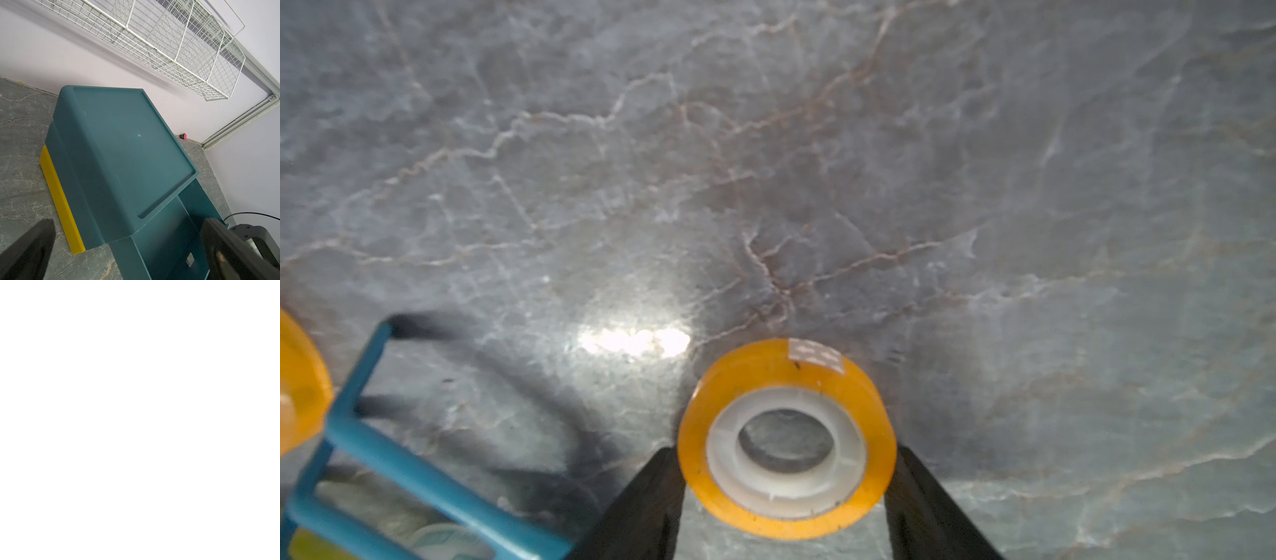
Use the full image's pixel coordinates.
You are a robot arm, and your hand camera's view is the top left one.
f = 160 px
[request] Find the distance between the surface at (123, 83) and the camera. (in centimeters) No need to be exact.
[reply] about 54 cm
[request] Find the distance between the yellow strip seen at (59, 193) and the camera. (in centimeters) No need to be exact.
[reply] about 28 cm
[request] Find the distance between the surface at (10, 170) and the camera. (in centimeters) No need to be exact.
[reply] about 31 cm
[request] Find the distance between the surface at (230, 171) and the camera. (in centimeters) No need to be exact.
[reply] about 83 cm
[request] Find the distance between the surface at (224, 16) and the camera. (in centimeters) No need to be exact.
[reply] about 43 cm
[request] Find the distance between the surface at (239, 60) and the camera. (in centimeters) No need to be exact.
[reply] about 54 cm
